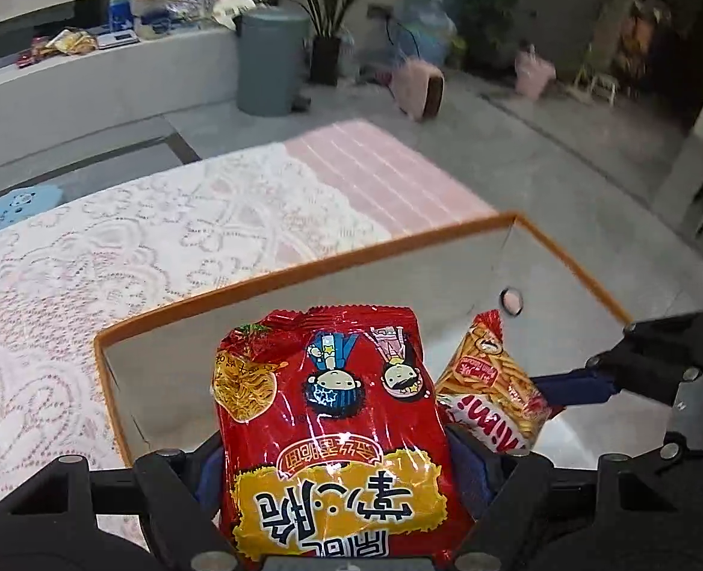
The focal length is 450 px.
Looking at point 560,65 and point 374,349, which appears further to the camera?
point 560,65

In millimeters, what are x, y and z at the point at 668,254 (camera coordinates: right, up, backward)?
(1267, 158, -1483)

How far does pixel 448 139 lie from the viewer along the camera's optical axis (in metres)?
1.740

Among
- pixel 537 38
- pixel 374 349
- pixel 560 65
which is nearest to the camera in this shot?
pixel 374 349

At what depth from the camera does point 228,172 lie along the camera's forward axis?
50.9 cm

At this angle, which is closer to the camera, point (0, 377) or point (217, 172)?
point (0, 377)

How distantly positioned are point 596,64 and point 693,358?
4.392 metres

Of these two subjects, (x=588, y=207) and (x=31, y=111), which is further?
(x=588, y=207)

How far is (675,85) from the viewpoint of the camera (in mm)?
3480

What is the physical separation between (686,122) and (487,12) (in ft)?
9.126

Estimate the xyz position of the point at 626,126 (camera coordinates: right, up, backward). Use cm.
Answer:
(200.7, 122.1, -273.9)

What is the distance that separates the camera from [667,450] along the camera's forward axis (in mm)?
116

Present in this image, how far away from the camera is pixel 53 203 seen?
842 millimetres

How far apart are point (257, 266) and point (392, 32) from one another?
228.0 cm

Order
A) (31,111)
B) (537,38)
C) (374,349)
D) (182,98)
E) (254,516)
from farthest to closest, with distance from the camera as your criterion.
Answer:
(537,38)
(182,98)
(31,111)
(374,349)
(254,516)

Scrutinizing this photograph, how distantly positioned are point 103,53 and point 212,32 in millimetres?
406

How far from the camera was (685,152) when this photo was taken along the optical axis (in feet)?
9.018

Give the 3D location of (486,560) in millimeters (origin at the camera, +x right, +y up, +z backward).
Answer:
(21, -42, -58)

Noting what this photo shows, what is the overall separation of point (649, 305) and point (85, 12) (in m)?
2.257

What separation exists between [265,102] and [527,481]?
1.715 metres

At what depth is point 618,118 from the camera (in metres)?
2.847

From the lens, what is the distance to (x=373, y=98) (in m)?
1.924

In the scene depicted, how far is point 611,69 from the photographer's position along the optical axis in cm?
364.1
